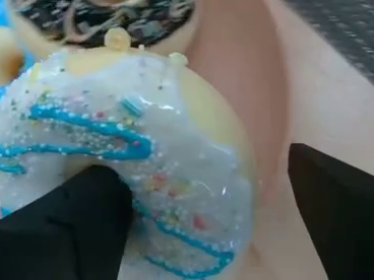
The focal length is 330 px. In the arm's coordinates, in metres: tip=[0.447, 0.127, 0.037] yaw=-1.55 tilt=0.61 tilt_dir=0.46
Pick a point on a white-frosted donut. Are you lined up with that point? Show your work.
White-frosted donut: pixel (130, 148)
Spot straight below the gripper: (214, 157)
Offset right in the image ≈ -0.015 m
Offset up in the image ≈ 0.002 m
Image right, in the arm's axes = (cos(yaw), sin(yaw)) = (cos(-1.55), sin(-1.55)) = (0.021, -1.000)
Image up, in the arm's axes = (-sin(yaw), cos(yaw)) = (1.000, 0.021)
Move = offset right × image right + offset up × image up = -0.015 × (0.021, -1.000) + 0.002 × (1.000, 0.021) = (0.002, 0.015) m
New position = tip + move = (0.447, 0.127) + (0.002, 0.015) = (0.449, 0.142) m
Length of the move = √(0.002² + 0.015²) = 0.015 m
Lined up (within 0.02 m)? 0.015 < 0.02, so yes
